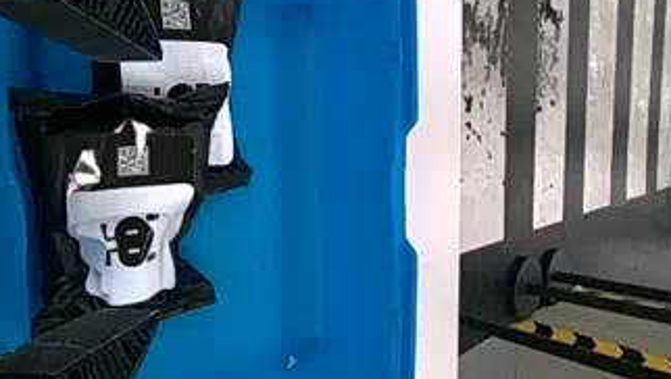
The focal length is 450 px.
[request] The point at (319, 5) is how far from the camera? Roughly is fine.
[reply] 0.32 m.
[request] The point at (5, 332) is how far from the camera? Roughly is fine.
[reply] 0.20 m.
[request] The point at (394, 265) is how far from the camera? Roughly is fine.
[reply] 0.31 m.
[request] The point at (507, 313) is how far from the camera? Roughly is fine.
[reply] 2.27 m.
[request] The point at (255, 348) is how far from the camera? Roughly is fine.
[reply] 0.31 m.
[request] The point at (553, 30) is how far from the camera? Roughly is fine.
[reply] 2.41 m.
